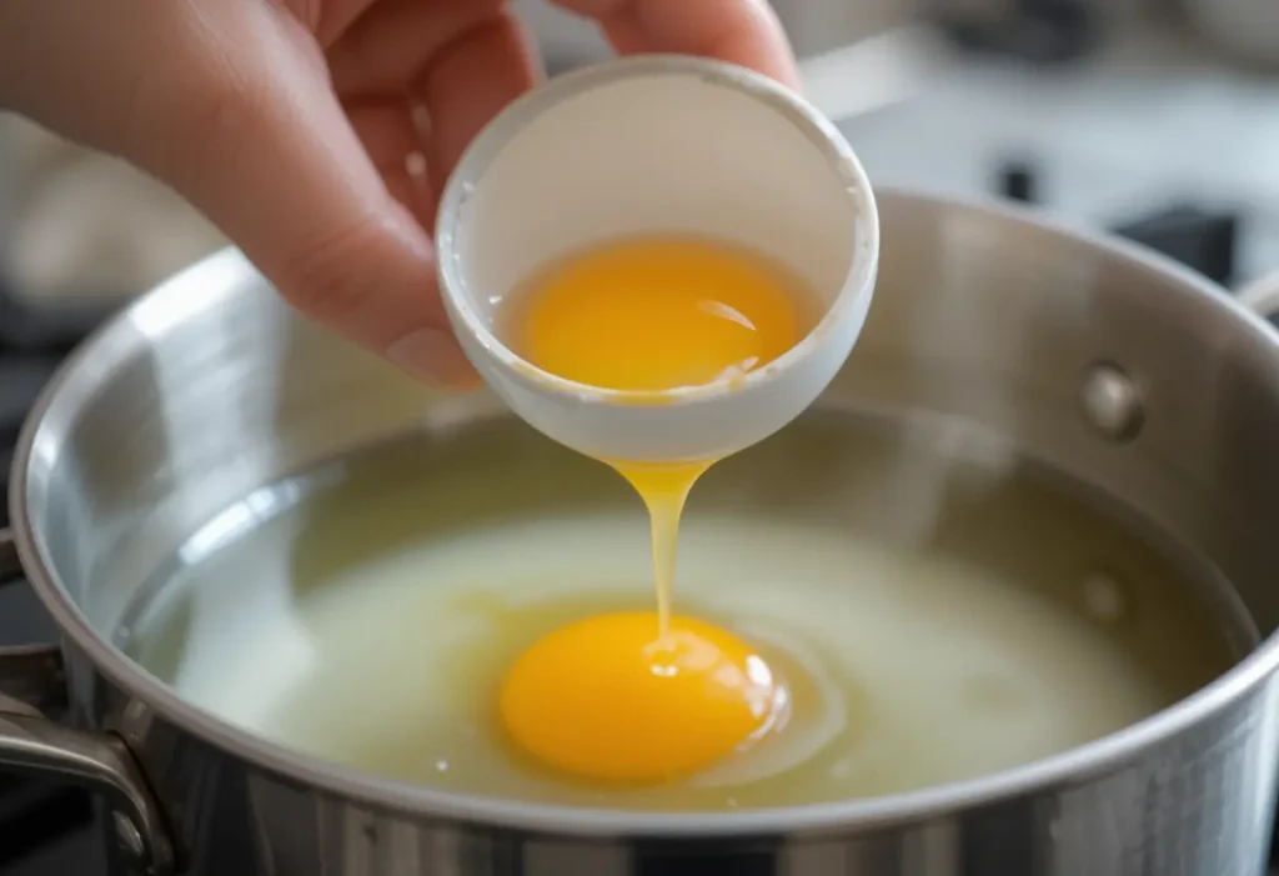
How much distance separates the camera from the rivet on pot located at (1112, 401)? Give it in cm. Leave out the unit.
36.8
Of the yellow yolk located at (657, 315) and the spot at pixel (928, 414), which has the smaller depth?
yellow yolk located at (657, 315)
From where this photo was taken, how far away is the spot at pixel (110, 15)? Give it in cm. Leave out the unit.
28.2
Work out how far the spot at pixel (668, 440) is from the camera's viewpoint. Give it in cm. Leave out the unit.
28.1
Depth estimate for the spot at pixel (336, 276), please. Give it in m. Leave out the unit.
0.296
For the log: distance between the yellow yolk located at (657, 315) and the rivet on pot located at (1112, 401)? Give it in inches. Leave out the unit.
3.7
